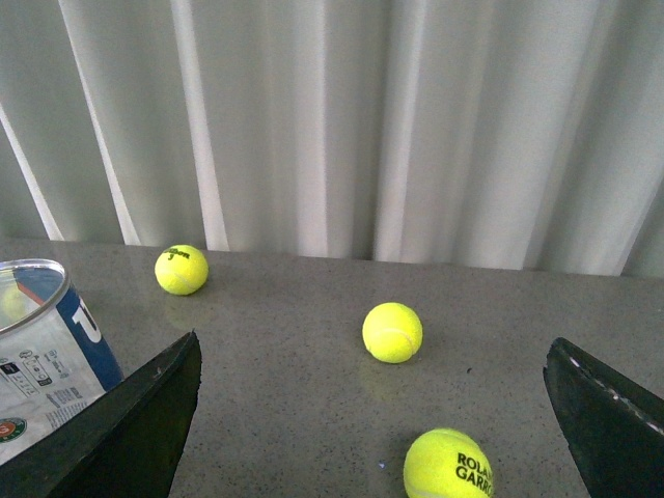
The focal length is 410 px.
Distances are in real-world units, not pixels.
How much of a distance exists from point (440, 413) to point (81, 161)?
0.640 meters

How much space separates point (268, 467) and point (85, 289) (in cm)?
40.1

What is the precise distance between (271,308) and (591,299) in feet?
1.512

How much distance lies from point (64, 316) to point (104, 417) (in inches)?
9.05

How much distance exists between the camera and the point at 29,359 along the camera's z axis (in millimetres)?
255

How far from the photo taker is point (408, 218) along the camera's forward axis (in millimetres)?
630

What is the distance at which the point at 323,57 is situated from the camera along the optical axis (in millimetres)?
508

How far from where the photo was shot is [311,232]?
667 millimetres

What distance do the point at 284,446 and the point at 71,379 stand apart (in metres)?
0.195

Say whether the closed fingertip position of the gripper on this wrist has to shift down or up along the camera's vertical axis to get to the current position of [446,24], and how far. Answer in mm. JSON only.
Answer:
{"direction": "up", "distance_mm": 297}

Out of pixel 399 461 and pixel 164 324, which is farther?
pixel 164 324

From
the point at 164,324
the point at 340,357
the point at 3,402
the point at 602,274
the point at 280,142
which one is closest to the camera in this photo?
the point at 3,402

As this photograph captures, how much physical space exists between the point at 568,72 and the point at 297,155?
0.365 meters

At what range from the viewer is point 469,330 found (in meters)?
0.529

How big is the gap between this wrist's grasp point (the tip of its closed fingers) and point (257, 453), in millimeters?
328

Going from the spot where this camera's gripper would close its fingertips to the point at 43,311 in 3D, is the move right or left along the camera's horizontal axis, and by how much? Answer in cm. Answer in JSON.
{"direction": "left", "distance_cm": 18.2}

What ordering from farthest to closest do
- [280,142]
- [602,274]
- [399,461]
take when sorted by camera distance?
[602,274]
[280,142]
[399,461]

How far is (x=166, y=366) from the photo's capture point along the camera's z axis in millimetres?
85

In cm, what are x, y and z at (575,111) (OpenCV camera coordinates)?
(32.6, -19.2, 55.0)

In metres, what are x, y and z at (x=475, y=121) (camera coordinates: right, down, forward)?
(0.198, -0.183, 0.569)

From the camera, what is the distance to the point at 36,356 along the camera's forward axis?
256mm

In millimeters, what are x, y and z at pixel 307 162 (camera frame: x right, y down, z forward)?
(-36, -133, 601)

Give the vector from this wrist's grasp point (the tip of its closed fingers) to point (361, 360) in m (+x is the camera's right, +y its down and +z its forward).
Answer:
(0.026, 0.101, 0.380)

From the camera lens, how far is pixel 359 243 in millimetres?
693

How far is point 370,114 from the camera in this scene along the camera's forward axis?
0.579 metres

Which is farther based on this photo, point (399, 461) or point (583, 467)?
point (399, 461)

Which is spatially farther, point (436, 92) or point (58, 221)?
point (58, 221)
